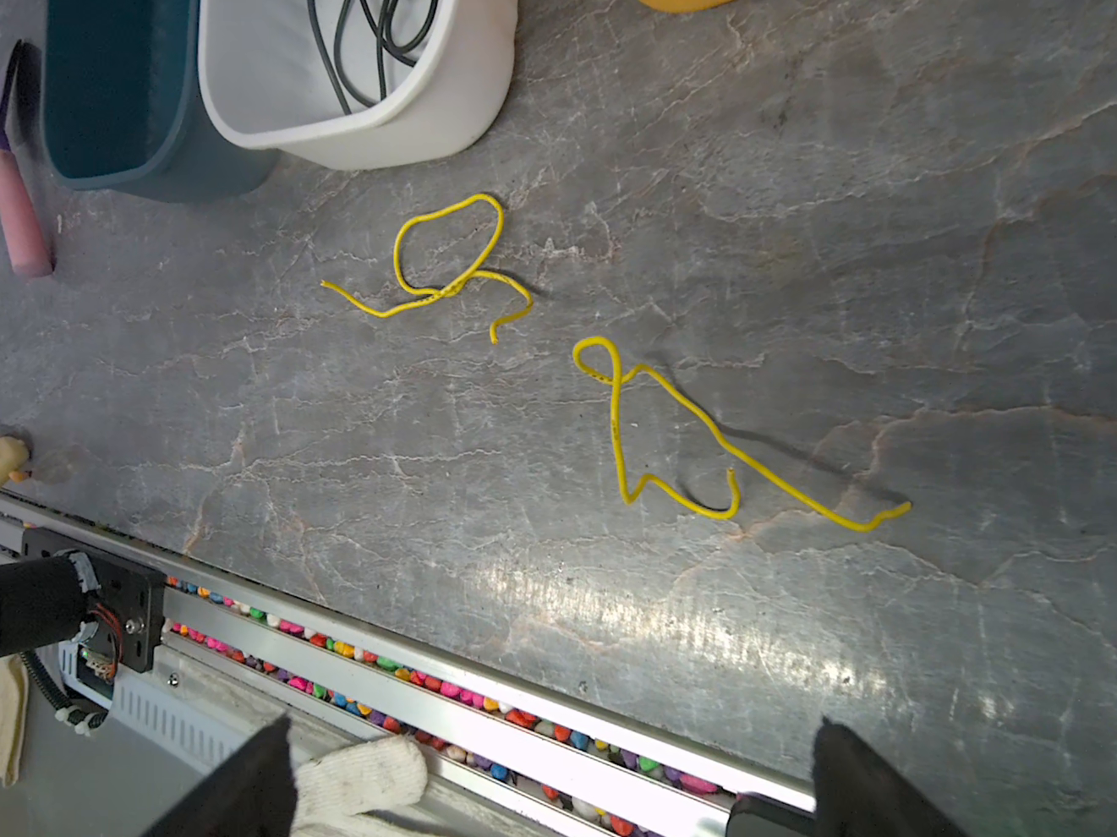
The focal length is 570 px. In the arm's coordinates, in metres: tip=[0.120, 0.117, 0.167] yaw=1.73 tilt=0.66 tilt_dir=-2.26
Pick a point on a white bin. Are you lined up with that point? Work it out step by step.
White bin: at (264, 79)
Spot straight below the gripper: (721, 566)
Error right in the image ≈ -0.236 m
Error up in the image ≈ 0.236 m
Image right, in the arm's axes = (cos(yaw), sin(yaw)) = (cos(1.73), sin(1.73)) = (-0.159, 0.987)
Image up, in the arm's axes = (-sin(yaw), cos(yaw)) = (-0.987, -0.159)
Move = error right · image right + error up · image up = -0.236 · (-0.159, 0.987) + 0.236 · (-0.987, -0.159) = (-0.195, -0.270) m
Target = tip + move = (0.120, 0.117) + (-0.195, -0.270) = (-0.075, -0.153) m
Length of the move = √((-0.195)² + (-0.270)²) = 0.333 m
Lined up (within 0.02 m)? 0.333 ≥ 0.02, so no
